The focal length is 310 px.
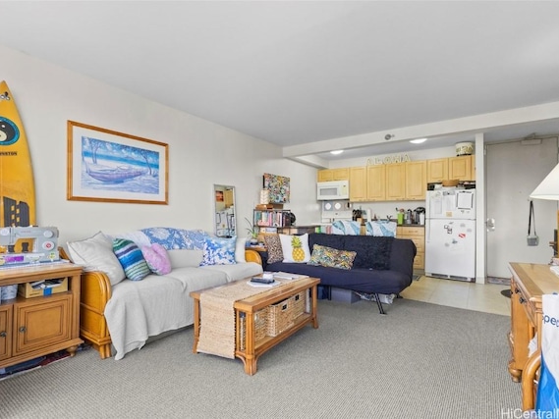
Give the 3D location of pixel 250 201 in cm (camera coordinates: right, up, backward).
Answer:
(-49, 13, -505)

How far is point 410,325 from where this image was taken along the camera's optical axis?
9.93 feet

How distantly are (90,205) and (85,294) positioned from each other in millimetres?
976

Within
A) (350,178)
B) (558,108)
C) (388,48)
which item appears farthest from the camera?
(350,178)

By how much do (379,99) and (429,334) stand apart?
249 cm

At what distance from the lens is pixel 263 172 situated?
536cm

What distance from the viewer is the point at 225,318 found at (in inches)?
85.5

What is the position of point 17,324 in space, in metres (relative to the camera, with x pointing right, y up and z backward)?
(-1.75, -0.77, -1.98)

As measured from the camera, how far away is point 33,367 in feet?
6.78

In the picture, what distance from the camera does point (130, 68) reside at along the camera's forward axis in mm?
2756

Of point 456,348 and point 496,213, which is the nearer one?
point 456,348

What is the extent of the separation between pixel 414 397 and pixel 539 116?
3.69 meters

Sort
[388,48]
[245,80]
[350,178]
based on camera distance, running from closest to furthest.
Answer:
[388,48] < [245,80] < [350,178]

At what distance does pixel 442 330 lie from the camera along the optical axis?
291cm

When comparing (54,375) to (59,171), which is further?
(59,171)

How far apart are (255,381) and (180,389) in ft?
1.53

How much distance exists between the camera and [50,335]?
2.14 m

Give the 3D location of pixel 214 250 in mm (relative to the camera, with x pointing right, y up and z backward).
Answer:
(-774, -490, -3622)

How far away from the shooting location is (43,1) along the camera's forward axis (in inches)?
74.0

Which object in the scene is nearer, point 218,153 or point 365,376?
point 365,376

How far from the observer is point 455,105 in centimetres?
373

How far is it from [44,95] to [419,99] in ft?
12.4

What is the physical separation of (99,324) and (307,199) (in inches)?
197
